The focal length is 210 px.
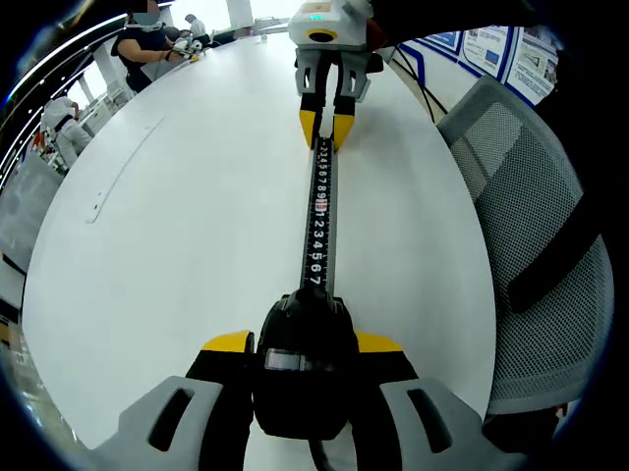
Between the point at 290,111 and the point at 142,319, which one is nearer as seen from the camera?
the point at 142,319

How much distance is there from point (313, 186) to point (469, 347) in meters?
0.233

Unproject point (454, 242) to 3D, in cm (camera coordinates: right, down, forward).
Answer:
(15.7, 0.4, 18.6)

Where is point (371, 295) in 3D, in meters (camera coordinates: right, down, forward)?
(0.053, 0.048, 0.167)

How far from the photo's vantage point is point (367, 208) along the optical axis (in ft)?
0.673

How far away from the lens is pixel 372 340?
0.095m

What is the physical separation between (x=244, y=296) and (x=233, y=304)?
1.2 cm

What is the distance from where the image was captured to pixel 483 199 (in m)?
0.234

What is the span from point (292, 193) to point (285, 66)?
0.501 meters

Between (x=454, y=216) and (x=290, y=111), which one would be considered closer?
(x=454, y=216)

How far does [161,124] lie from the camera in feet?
1.088

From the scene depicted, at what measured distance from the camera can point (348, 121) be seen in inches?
8.11

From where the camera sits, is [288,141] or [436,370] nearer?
[436,370]

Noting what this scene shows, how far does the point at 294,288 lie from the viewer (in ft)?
0.563

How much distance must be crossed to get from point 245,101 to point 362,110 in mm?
224

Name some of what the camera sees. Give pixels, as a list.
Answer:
- black tape measure case (306, 358)

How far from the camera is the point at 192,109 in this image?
0.342 metres

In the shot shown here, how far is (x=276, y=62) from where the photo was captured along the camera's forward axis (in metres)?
0.468
